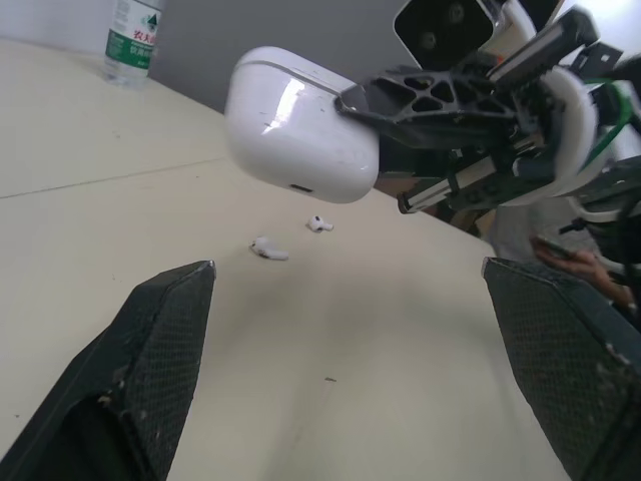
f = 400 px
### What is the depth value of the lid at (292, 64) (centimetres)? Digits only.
12.1

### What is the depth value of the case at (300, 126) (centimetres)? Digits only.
11.3

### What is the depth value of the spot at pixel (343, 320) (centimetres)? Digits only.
27.1

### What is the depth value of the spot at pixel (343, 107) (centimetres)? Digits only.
12.2

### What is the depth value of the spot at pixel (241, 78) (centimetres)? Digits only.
11.4

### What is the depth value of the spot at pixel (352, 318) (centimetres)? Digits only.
27.9

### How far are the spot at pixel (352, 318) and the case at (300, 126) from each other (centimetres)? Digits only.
18.9

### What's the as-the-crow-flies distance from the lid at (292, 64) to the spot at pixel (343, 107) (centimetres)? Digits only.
2.0

